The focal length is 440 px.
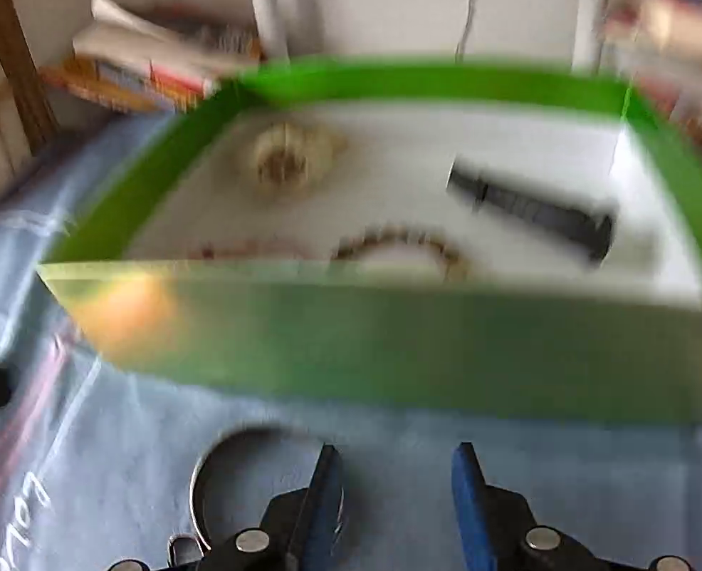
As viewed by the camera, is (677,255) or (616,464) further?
(677,255)

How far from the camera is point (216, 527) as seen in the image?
14.4 centimetres

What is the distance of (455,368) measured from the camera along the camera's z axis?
0.451 feet

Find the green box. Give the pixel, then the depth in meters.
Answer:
(406,347), 0.134 meters

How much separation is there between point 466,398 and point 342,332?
2.11 inches

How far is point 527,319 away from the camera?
112 mm

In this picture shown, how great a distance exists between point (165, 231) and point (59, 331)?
3.94 inches

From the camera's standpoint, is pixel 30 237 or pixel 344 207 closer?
pixel 344 207

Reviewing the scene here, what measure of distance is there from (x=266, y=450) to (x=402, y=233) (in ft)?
0.441

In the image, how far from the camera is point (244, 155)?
271 mm

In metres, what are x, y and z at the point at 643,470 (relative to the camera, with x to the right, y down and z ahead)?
(0.112, 0.068, 0.129)

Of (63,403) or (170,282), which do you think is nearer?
(170,282)

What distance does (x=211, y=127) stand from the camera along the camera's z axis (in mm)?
273

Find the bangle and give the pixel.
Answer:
(221, 475)

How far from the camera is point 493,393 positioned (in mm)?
144

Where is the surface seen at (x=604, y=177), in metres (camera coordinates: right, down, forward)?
(0.170, -0.080, 0.258)

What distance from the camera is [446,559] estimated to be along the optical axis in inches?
4.89

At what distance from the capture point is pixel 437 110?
27.6cm

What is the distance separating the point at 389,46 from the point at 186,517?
21.02 inches
